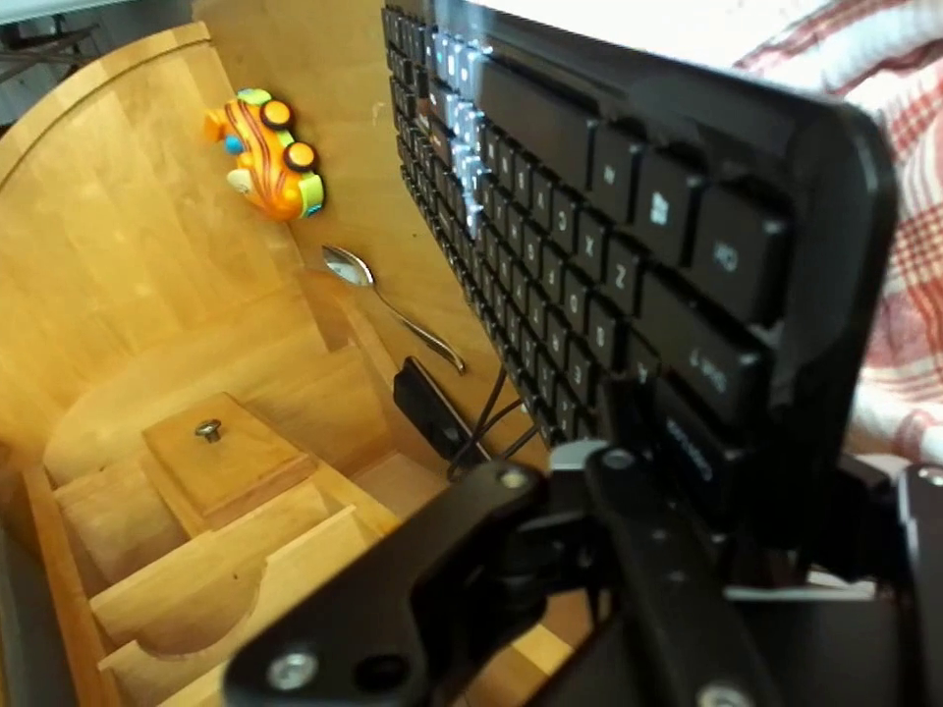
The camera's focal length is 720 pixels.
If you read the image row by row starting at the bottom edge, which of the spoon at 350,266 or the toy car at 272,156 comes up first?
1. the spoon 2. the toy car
1.
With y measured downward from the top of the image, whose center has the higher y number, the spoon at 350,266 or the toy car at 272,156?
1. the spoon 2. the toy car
1.
